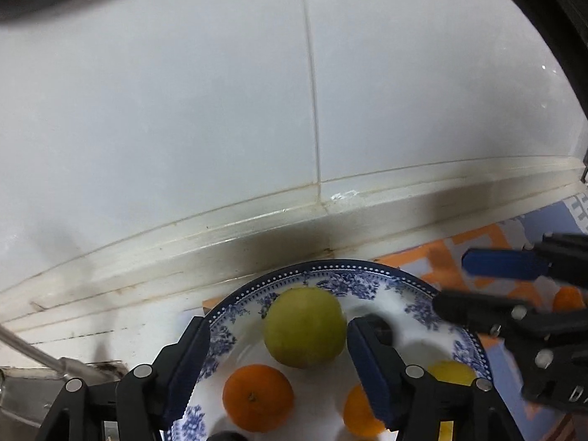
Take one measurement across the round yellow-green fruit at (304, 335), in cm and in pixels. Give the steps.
Real size ~ 4.6 cm
Endpoints: (304, 286), (305, 368)
Size in the image = sqrt((305 - 304)**2 + (368 - 286)**2) = 82 px
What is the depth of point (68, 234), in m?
0.152
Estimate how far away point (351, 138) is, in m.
0.155
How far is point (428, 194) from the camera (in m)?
0.190
